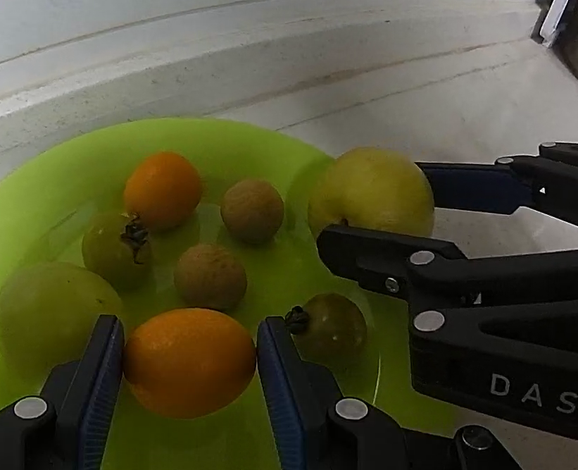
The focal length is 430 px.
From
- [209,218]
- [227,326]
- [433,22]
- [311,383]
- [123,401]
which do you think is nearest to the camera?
[311,383]

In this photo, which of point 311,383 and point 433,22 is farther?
point 433,22

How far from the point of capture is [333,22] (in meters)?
0.258

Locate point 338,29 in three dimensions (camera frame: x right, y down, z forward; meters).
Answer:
(0.038, -0.132, 0.260)

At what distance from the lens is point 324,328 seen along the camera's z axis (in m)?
0.154

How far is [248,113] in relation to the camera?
256 millimetres

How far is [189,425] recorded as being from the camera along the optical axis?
14.5 centimetres

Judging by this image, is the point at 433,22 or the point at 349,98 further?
the point at 433,22

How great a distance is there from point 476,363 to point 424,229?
3.37 inches

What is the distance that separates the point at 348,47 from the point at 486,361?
0.253 meters

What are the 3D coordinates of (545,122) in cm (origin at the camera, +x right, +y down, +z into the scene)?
(24.3, -9.7, 34.0)

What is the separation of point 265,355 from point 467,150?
0.767 feet

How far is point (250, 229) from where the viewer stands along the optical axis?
18.4 centimetres

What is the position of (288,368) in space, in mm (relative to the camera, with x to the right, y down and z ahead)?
(1, 31, 97)

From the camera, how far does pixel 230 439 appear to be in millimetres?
146

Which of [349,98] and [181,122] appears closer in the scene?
[181,122]

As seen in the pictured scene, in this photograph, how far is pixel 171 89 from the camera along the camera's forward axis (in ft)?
0.716

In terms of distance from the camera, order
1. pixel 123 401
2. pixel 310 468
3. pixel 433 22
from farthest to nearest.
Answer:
pixel 433 22 → pixel 123 401 → pixel 310 468

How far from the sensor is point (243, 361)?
0.116 meters

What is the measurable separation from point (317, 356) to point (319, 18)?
206mm

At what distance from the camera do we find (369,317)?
0.180m

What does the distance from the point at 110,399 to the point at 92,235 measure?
0.080 meters

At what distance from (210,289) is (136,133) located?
95 mm
